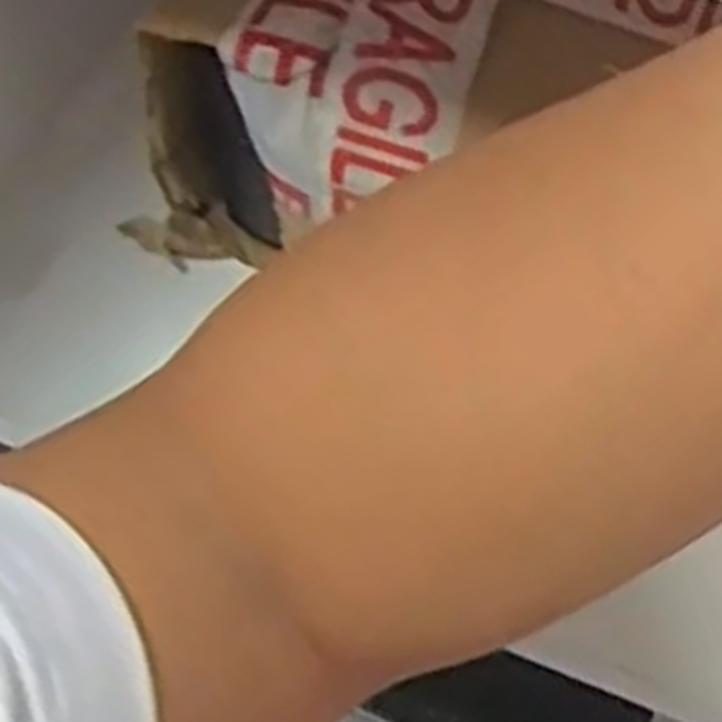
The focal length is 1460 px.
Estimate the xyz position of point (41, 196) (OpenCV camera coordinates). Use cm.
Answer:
(-13.2, -6.9, 62.5)

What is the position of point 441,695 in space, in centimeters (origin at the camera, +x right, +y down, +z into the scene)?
(8.2, 33.6, 147.0)

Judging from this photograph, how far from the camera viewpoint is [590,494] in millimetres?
278

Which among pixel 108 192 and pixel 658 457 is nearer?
pixel 658 457

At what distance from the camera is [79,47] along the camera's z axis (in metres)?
0.585

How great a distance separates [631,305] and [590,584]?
0.077 m

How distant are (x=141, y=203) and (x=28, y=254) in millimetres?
55

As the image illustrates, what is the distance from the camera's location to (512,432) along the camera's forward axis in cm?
27.2

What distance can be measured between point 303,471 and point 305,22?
0.824 ft

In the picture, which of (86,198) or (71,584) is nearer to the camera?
(71,584)

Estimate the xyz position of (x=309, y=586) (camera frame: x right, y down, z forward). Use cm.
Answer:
(-1.0, 4.5, 29.8)

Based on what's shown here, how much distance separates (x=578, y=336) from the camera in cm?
25.8

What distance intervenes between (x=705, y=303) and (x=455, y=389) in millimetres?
52

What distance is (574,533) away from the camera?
0.285m

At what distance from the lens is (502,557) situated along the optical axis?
0.291 m

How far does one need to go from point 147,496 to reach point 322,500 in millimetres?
41

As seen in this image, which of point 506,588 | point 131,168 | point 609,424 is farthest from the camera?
point 131,168

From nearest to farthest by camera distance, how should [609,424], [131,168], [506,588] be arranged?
[609,424], [506,588], [131,168]

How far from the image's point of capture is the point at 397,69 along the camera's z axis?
1.622ft

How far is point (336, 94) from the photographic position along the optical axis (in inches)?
19.67

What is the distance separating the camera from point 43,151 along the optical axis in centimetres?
61.5

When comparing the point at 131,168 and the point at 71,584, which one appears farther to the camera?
the point at 131,168

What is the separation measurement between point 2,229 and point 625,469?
412 mm
